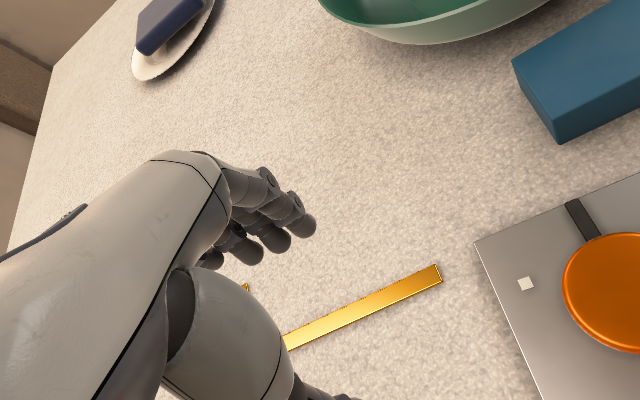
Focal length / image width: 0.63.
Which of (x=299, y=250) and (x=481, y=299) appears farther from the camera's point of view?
(x=299, y=250)

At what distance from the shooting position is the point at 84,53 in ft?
3.791

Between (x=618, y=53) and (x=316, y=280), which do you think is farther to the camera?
(x=316, y=280)

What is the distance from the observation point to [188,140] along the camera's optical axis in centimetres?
65.9

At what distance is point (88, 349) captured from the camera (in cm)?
6.9

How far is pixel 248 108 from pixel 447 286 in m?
0.390

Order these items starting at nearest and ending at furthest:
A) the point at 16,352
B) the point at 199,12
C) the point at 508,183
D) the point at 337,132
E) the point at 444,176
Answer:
the point at 16,352
the point at 508,183
the point at 444,176
the point at 337,132
the point at 199,12

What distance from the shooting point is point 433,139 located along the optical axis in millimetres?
398

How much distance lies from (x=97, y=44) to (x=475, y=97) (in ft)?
3.606

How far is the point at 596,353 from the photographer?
0.256 metres

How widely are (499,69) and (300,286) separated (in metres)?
0.287

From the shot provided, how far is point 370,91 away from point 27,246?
42.4 cm

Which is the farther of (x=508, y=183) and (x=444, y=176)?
(x=444, y=176)

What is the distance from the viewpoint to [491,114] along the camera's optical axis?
1.222 ft

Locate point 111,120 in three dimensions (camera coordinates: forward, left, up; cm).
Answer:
(86.9, 44.3, 16.9)

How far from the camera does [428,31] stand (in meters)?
0.357

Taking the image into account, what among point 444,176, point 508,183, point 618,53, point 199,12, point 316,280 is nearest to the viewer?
point 618,53

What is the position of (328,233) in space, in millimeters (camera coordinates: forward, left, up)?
(429, -9, -35)

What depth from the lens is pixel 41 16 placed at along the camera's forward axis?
99.46 inches

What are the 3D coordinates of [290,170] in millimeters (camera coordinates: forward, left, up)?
(497, 36, 36)

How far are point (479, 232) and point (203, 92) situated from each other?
522 mm

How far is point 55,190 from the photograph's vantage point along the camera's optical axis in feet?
2.969

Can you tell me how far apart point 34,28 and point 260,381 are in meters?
3.252
